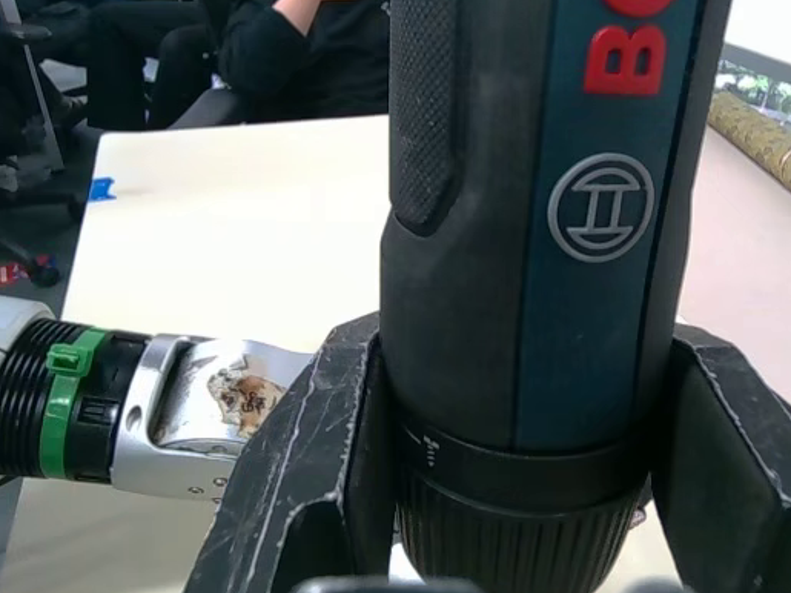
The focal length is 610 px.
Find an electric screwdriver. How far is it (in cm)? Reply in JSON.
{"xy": [559, 20], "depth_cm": 5.6}
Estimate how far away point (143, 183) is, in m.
0.50
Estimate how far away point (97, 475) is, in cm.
19.5
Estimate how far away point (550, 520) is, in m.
0.07
